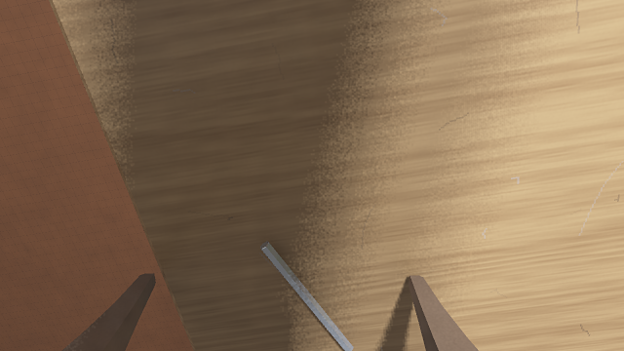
So how far away from us is the spot at pixel [65, 54] in this picture? Reply in plain English.
Answer:
The camera depth at the spot at pixel [65, 54] is 100.7 cm.
From the camera, how far is the spot at pixel [18, 165]? Reply in plain English.
Answer:
Measured from the camera, the spot at pixel [18, 165] is 113.3 cm away.
I'd like the distance from the camera to the spot at pixel [119, 249]. Reply in plain English.
Answer:
Along the camera's viewing axis, the spot at pixel [119, 249] is 124.9 cm out.
How far is the spot at pixel [450, 254] from where the picture was taken? Reply in plain English.
Answer:
Seen from the camera, the spot at pixel [450, 254] lies at a depth of 13.4 cm.
Can you tell if the spot at pixel [41, 203] is closer to the camera than the spot at pixel [22, 13]?
Answer:
no
If I drew a straight line from the spot at pixel [450, 254] to the spot at pixel [22, 13], how long would it be? Reply in plain English.
Answer:
A straight line from the spot at pixel [450, 254] to the spot at pixel [22, 13] would be 114.5 cm long.
I need the actual distance from the spot at pixel [59, 324] to the spot at pixel [119, 249], not the on-screen one. Reply in plain English.
Answer:
Taking depth into account, the spot at pixel [59, 324] and the spot at pixel [119, 249] are 37.9 cm apart.
